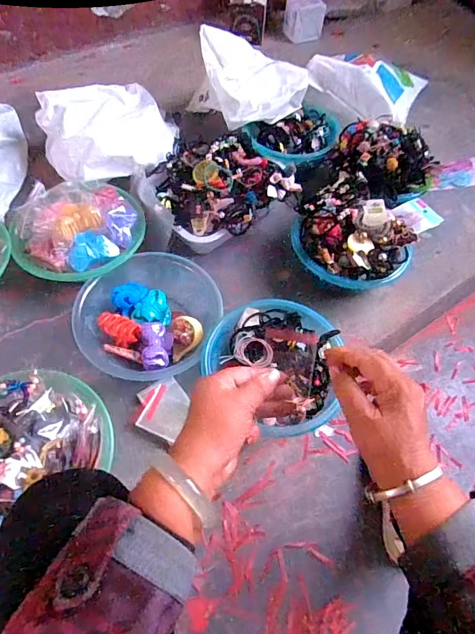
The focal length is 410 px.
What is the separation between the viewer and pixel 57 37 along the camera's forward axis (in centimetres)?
114.5

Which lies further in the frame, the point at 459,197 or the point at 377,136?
the point at 459,197

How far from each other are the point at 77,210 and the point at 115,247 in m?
0.092

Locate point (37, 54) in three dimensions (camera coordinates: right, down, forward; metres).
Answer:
(-0.563, -0.740, 1.142)

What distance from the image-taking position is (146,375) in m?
0.662

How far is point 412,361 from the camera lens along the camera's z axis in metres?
0.942

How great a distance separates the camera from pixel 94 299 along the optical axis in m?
0.704

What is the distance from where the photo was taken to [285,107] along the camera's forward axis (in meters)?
0.962

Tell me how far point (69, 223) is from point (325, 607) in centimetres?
78.6

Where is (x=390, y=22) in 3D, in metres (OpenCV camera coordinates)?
(0.503, -0.970, 1.337)

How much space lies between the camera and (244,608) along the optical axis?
0.683 m

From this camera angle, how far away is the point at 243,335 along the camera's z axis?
2.218ft

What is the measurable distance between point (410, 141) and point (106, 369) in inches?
29.33

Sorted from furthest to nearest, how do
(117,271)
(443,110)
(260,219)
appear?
(443,110)
(260,219)
(117,271)

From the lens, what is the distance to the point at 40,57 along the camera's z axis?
3.768ft

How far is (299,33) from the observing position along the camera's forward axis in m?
1.349

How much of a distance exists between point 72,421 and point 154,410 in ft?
0.443

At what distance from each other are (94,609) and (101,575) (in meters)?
0.018

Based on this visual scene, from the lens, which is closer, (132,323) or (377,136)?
(132,323)

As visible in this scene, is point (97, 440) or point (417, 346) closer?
point (97, 440)

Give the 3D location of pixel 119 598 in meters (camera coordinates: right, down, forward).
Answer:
(-0.077, 0.184, 0.264)

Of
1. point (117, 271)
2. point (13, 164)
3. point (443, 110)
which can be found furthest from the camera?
point (443, 110)

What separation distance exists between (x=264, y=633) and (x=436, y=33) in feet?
5.535
